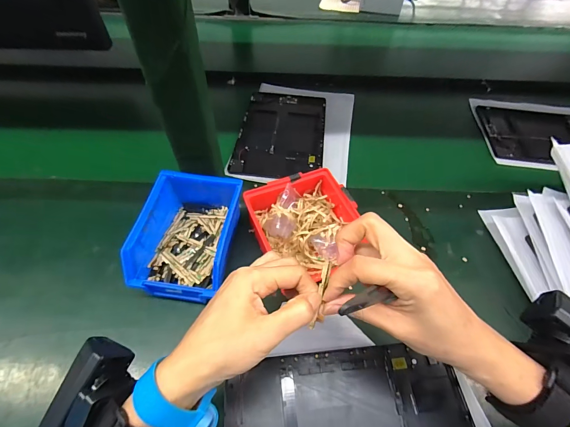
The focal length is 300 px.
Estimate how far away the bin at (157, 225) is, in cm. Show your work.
Edge pixels: (194, 174), (162, 297)
Actual span ≈ 15.8 cm
Apparent span = sqrt((194 - 162)^2 + (297 - 174)^2) = 127 px
Distance from the camera = focal length * actual span / apparent span = 300 * 15.8 / 127 = 37.3 cm
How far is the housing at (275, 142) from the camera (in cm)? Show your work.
Edge pixels: (226, 166), (322, 166)
Actual span ≈ 18.0 cm
Apparent span = 322 - 226 = 96 px
Distance from the camera = focal length * actual span / apparent span = 300 * 18.0 / 96 = 56.2 cm
